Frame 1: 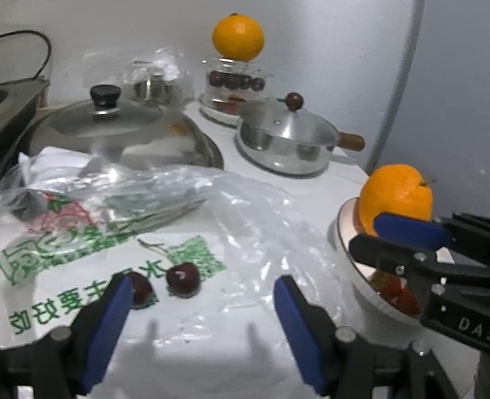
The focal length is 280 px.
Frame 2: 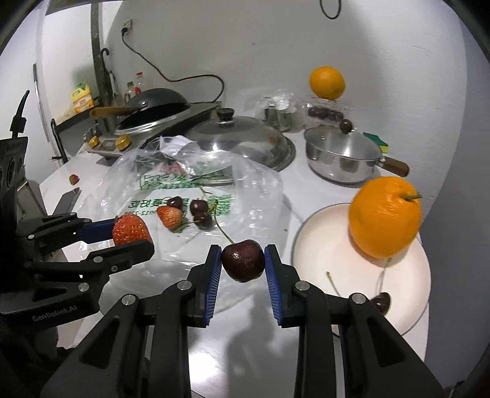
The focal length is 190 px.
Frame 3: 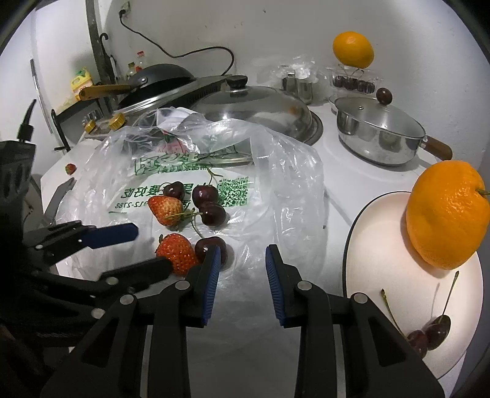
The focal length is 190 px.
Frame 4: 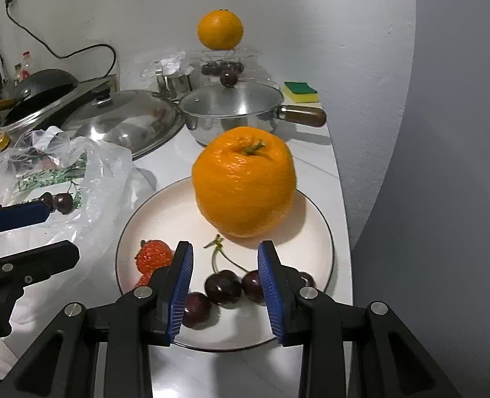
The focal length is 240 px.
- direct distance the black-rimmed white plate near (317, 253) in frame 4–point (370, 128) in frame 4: 0.562 m
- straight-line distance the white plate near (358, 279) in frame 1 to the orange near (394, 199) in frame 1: 0.095 m
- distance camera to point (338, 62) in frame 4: 0.505 m
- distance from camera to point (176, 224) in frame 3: 0.192 m
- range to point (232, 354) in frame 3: 0.101 m
